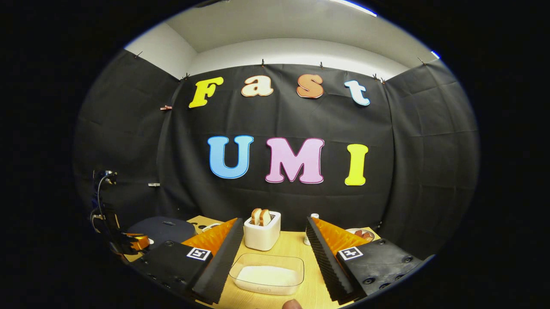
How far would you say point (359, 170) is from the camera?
80.6cm

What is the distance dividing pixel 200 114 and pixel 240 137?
0.37 metres

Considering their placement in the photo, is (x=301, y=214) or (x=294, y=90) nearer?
(x=301, y=214)

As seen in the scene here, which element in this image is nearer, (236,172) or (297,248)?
(297,248)

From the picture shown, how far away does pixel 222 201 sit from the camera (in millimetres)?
837

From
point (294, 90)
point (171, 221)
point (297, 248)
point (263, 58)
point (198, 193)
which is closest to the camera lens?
point (171, 221)

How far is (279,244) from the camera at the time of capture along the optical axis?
55.8 cm

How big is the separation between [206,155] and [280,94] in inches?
27.76

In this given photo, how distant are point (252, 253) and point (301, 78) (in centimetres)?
133.5

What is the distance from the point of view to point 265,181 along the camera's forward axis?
843 mm

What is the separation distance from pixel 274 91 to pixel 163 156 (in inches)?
37.79

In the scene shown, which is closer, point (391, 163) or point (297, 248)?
point (297, 248)

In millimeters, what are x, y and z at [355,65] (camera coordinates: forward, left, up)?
(1034, -909, 1155)

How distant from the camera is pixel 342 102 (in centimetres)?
88.9

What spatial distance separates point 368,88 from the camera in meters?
0.90

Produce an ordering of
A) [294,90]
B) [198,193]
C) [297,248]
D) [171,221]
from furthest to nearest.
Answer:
[294,90]
[198,193]
[297,248]
[171,221]

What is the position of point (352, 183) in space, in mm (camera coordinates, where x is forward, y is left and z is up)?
(798, -516, -213)

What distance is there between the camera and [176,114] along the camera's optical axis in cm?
77.9

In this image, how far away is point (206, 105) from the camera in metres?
0.86

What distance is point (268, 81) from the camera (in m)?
0.94

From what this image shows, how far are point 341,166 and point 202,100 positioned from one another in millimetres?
1112

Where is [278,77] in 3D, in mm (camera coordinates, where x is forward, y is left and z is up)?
(945, -24, 696)

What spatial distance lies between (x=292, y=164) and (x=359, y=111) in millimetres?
701
